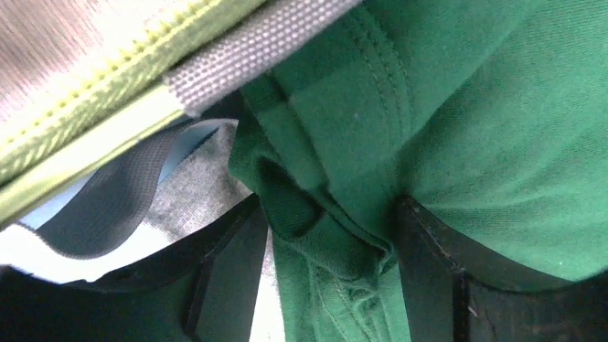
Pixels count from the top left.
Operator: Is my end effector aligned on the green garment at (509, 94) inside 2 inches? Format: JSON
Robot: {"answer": false}
